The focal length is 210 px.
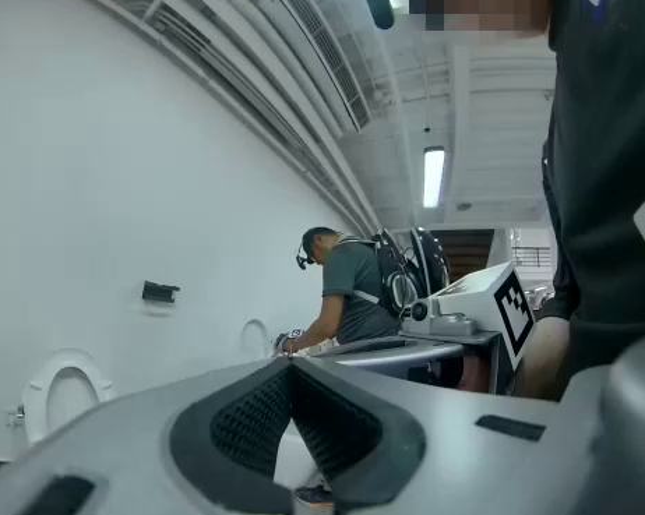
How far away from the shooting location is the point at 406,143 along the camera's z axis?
6.383 feet

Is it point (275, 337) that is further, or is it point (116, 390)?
point (275, 337)

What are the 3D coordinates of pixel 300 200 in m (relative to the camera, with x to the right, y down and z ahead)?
(-0.240, -0.662, 2.371)

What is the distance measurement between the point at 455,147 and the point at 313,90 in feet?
5.266

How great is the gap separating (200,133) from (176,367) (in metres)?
1.573

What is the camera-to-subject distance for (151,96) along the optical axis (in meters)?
0.819

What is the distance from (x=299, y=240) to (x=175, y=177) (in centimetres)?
147.0

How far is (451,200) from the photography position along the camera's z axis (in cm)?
302.4

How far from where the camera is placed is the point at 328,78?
4.396 ft

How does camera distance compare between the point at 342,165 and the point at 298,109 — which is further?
the point at 342,165

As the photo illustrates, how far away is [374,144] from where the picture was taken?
2.297 meters

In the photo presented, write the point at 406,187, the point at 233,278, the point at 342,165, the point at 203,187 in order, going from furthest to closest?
the point at 406,187 > the point at 342,165 > the point at 233,278 > the point at 203,187

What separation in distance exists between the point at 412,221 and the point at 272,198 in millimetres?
3039

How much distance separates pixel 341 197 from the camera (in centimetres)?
310.5

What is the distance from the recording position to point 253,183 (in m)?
1.676

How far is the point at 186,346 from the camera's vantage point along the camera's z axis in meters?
1.084

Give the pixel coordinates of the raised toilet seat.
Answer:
(63, 391)

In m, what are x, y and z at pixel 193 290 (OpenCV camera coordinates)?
(-0.802, 0.216, 1.157)
